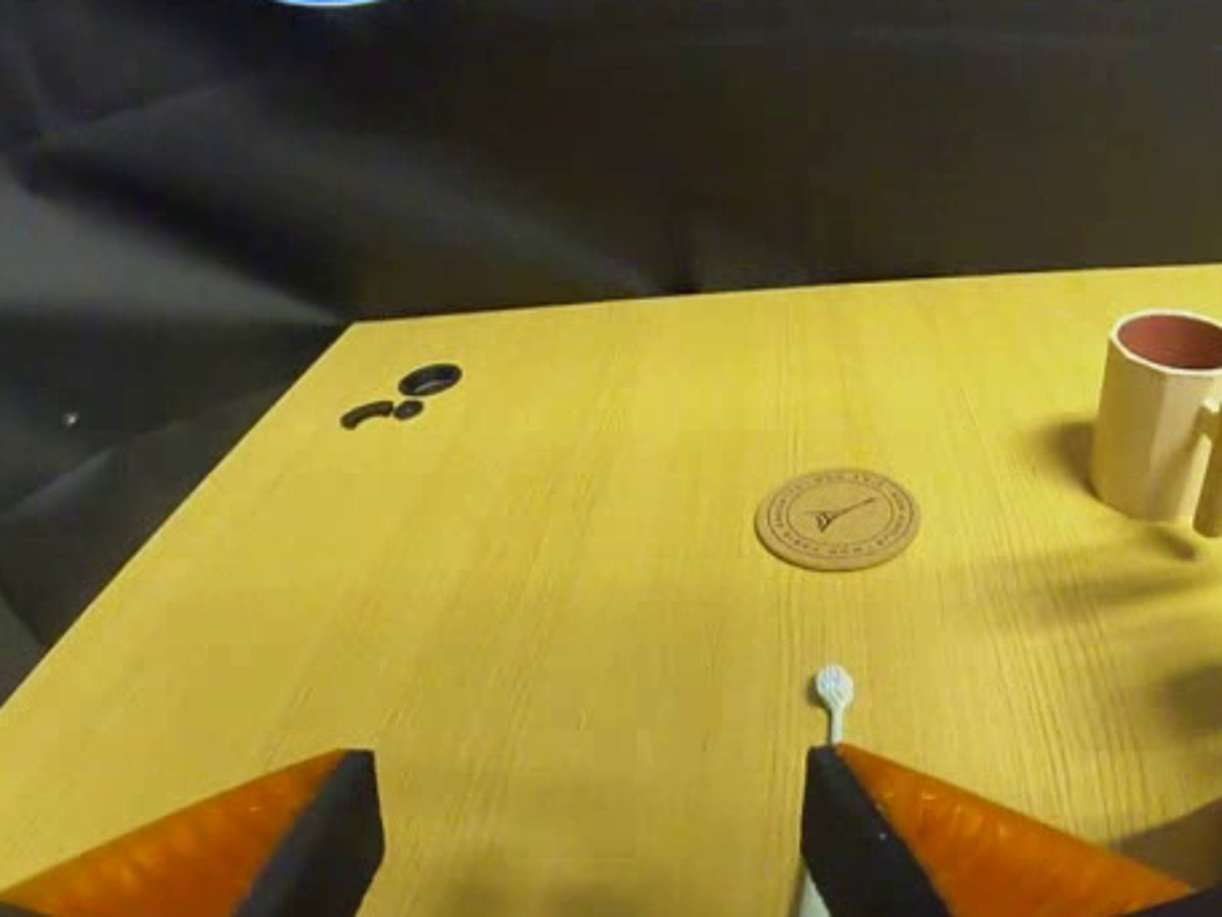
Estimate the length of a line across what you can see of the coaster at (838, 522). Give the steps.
Physical span ≈ 8.7 cm
Opposite edges: (758, 511), (918, 527)
Span in the image = sqrt((918 - 758)^2 + (527 - 511)^2) = 161 px
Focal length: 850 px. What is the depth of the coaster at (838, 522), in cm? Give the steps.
Distance = focal length * physical span / span in the image = 850 * 8.7 / 161 = 45.9 cm
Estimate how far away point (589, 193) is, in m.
0.67
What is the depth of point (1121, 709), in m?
0.28
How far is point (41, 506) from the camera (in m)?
0.68
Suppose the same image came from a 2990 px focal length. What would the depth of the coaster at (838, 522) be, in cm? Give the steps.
Distance = focal length * physical span / span in the image = 2990 * 8.7 / 161 = 161.6 cm
